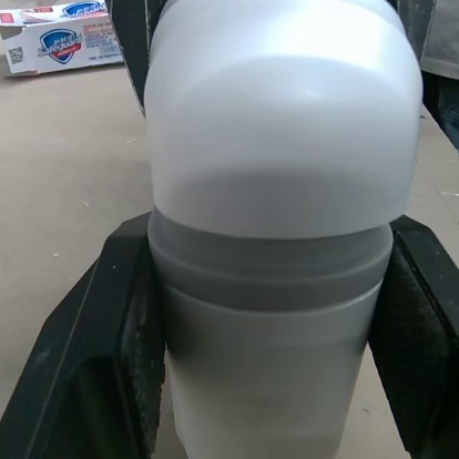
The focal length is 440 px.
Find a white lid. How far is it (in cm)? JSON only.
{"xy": [284, 87], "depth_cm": 5.4}
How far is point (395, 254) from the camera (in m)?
0.07
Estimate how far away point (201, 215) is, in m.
0.06
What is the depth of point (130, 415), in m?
0.06
